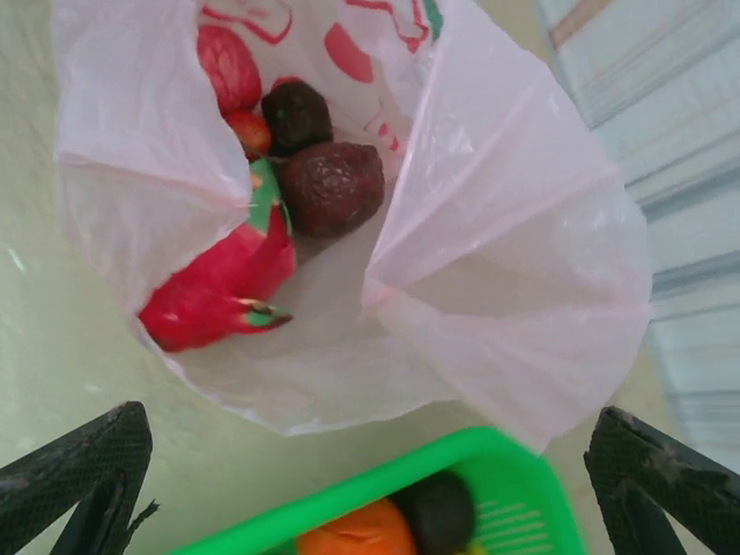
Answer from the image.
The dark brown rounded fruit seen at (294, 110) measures 1.8 inches across.
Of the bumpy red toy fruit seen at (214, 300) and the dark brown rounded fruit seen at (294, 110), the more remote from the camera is the dark brown rounded fruit.
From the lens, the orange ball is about 10.7 inches away.
